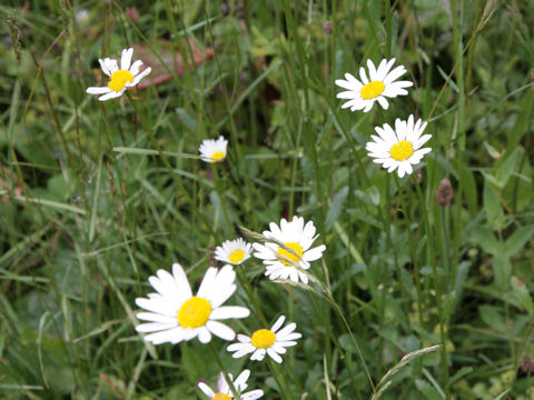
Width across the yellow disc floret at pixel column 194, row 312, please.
The yellow disc floret at pixel column 194, row 312 measures 0.5 inches across.

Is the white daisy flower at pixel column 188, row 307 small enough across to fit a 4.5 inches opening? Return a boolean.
True

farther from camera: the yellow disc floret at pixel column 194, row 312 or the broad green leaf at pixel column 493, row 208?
Seen from the camera, of the yellow disc floret at pixel column 194, row 312 and the broad green leaf at pixel column 493, row 208 the further one is the broad green leaf.

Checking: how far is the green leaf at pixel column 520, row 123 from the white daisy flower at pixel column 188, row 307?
Between the green leaf at pixel column 520, row 123 and the white daisy flower at pixel column 188, row 307, the distance is 14.4 inches.

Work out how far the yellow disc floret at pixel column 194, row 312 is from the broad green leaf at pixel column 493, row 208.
The estimated distance from the broad green leaf at pixel column 493, row 208 to the yellow disc floret at pixel column 194, row 312 is 12.9 inches.

